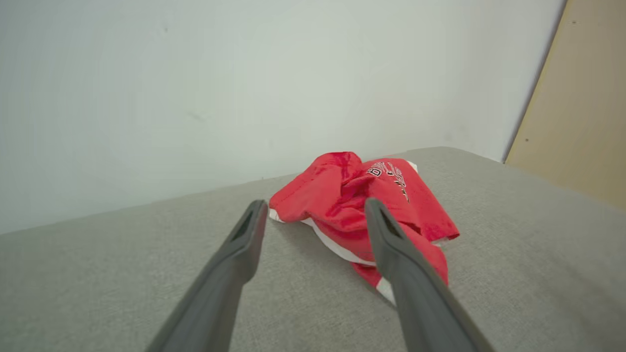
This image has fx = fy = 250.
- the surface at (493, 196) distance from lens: 35.0 centimeters.
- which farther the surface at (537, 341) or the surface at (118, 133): The surface at (118, 133).
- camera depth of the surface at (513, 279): 22.6 centimeters.
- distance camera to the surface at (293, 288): 20.4 centimeters.
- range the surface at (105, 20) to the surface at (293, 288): 49.6 centimeters.
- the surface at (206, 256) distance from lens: 23.3 centimeters.
